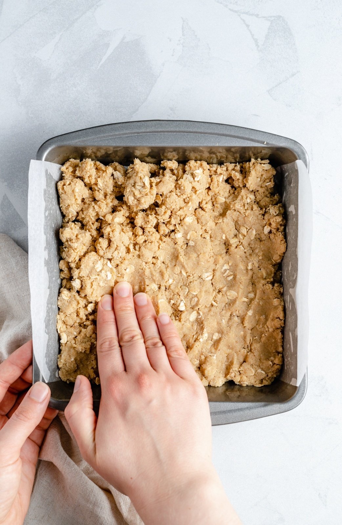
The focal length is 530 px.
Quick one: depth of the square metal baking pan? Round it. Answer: 44 cm
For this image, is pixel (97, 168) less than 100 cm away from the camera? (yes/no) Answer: yes
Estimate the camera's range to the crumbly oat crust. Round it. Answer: 46 cm
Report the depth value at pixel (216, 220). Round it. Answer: 47 cm
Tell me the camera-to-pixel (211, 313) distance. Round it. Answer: 46 cm
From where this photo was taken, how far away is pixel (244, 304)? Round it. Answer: 47 cm
